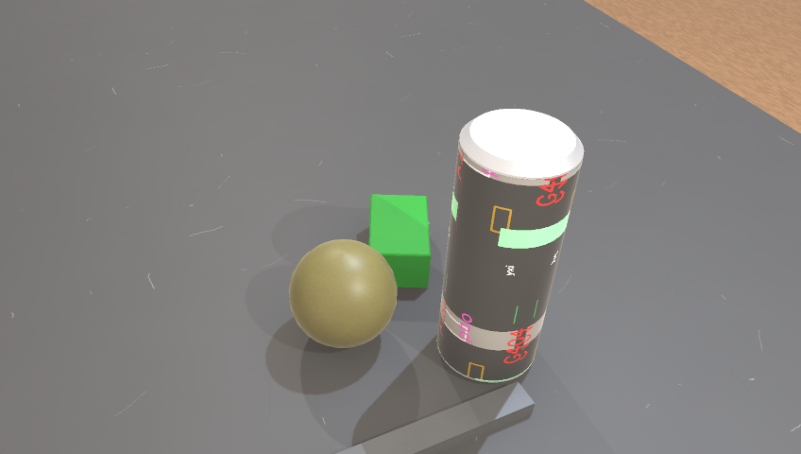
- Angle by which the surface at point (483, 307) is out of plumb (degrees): 0 deg
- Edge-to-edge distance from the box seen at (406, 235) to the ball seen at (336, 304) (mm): 9 millimetres
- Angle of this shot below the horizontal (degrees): 38 deg
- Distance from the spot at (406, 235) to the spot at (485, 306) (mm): 99 millimetres
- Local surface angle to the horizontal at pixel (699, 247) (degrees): 0 deg
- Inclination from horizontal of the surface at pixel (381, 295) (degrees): 62 deg
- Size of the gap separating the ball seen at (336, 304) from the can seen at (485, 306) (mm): 23 millimetres
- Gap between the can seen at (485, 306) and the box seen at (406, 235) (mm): 28 millimetres
